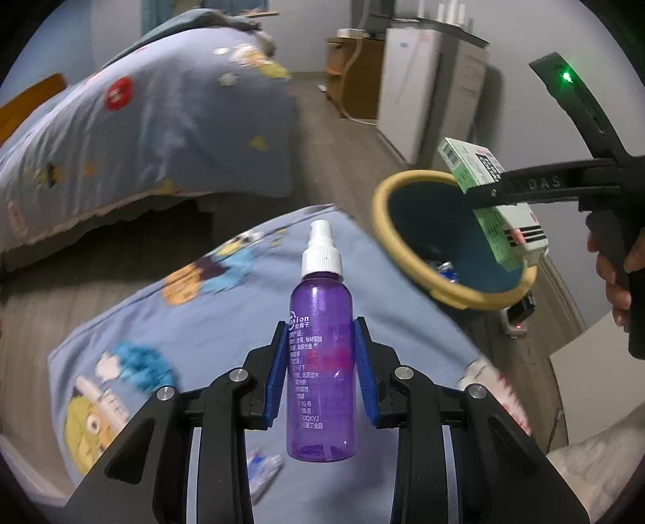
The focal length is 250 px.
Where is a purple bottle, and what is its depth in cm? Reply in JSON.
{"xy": [321, 401], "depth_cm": 9.1}
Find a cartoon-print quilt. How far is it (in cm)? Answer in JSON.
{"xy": [193, 113], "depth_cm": 33.8}
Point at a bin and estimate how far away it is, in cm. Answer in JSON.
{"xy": [422, 217], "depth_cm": 42.9}
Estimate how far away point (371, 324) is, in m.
0.241
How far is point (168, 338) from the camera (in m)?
0.226
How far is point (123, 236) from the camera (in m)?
0.631
